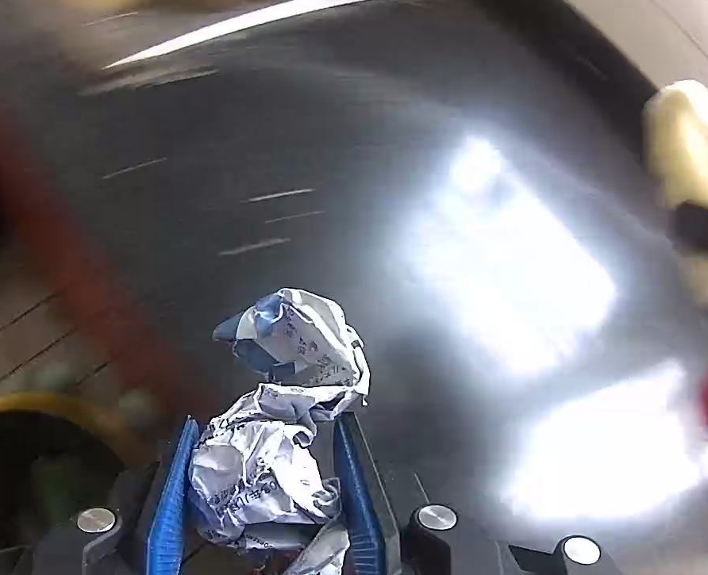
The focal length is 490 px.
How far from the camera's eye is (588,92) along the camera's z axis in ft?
1.459

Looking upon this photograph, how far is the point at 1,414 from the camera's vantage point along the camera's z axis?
1.167 ft

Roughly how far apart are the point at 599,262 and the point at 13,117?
39.0 centimetres

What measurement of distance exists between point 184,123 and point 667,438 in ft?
1.252

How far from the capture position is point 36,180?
0.649ft

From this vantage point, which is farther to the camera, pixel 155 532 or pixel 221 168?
pixel 221 168

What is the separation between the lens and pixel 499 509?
0.228 m

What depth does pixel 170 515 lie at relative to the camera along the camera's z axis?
0.083 metres

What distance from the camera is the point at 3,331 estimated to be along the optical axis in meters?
0.823

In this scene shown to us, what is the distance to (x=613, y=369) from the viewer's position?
297 millimetres

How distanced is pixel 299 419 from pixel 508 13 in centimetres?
51.4

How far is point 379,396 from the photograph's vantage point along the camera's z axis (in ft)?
0.729

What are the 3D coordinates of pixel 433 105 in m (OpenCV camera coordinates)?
(0.059, -0.125, 0.322)

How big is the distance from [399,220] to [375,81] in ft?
0.363

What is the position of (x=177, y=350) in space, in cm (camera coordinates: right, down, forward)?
(-7.2, 2.6, 19.0)

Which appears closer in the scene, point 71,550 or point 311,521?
point 71,550

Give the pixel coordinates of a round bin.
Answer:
(21, 467)

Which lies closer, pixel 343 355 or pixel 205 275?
pixel 343 355
